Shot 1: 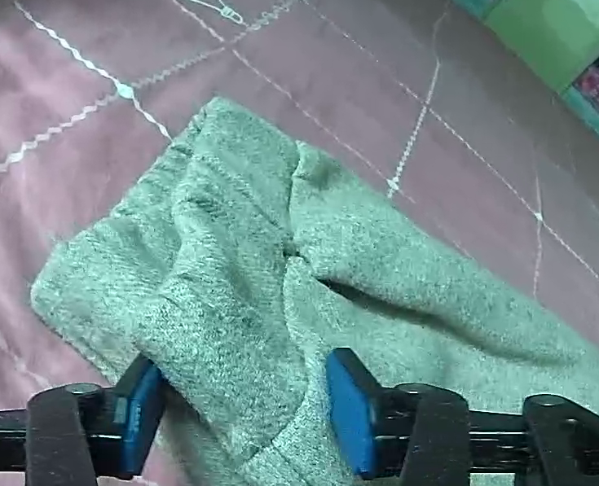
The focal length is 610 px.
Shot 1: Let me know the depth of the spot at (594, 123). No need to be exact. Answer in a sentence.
It's roughly 1799 millimetres from the lens.

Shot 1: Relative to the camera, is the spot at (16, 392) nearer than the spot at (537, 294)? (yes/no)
Yes.

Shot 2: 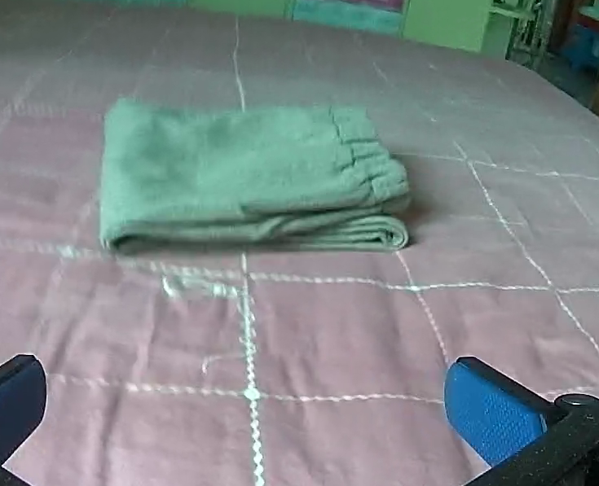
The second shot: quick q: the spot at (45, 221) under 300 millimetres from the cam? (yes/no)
No.

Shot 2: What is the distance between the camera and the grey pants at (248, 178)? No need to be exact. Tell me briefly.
Somewhere near 599 millimetres.

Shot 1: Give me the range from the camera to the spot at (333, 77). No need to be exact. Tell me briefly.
About 450 millimetres.

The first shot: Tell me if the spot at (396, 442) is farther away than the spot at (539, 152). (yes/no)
No.

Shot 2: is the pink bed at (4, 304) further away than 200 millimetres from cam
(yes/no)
Yes.

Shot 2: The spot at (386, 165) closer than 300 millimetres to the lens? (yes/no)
No.

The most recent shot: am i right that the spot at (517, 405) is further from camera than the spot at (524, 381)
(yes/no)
No.

